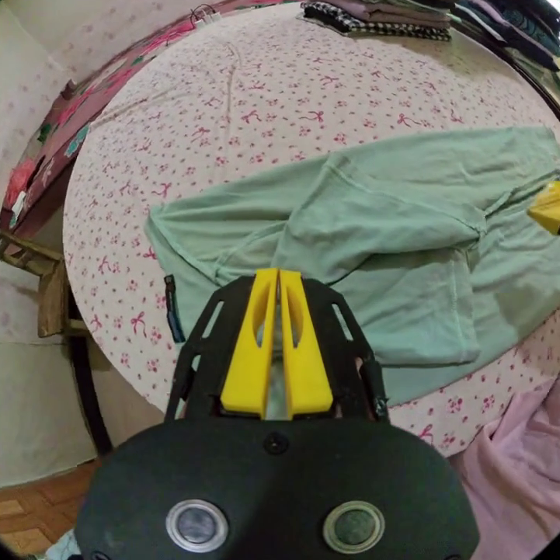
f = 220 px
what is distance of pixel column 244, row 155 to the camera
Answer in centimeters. 21.8 cm
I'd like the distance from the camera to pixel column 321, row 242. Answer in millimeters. 168 mm
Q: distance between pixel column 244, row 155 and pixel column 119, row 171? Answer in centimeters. 22.2 cm
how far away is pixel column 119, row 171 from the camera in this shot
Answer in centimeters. 26.4 cm
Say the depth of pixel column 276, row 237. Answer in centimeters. 18.3 cm
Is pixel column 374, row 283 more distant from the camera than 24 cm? no
